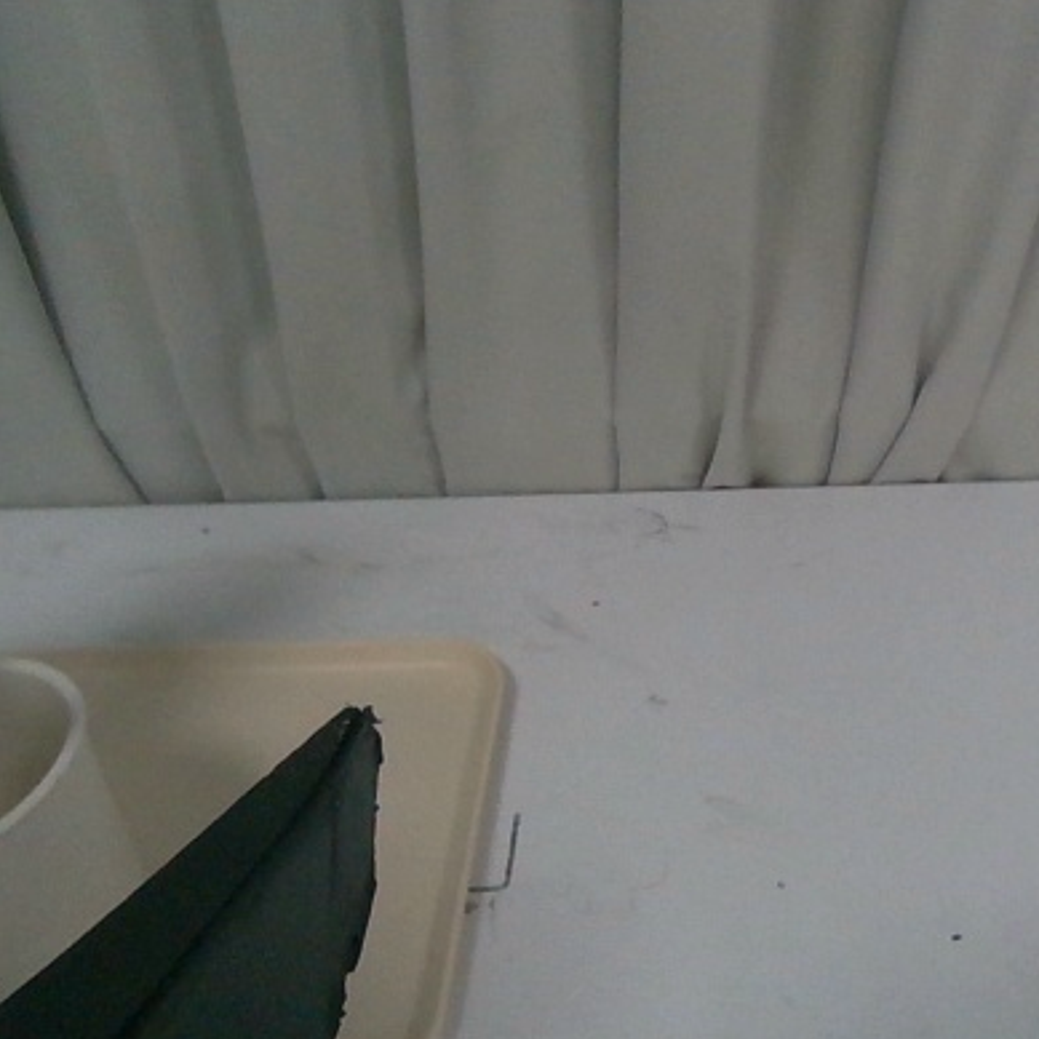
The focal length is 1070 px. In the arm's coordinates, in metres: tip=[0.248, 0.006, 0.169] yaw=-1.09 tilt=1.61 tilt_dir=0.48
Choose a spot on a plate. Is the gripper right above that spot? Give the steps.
Plate: at (439, 717)
Spot straight below the gripper: below the picture
Error right in the picture ≈ -0.119 m
Error up in the picture ≈ 0.282 m
Picture right, in the arm's axes = (cos(yaw), sin(yaw)) = (cos(-1.09), sin(-1.09)) = (0.462, -0.887)
Picture up, in the arm's axes = (-sin(yaw), cos(yaw)) = (0.887, 0.462)
Move = error right × picture right + error up × picture up = -0.119 × (0.462, -0.887) + 0.282 × (0.887, 0.462) = (0.195, 0.236) m
Target = tip + move = (0.248, 0.006) + (0.195, 0.236) = (0.443, 0.242) m
Length of the move = √(0.195² + 0.236²) = 0.306 m
Lined up (within 0.02 m)? 0.306 ≥ 0.02, so no
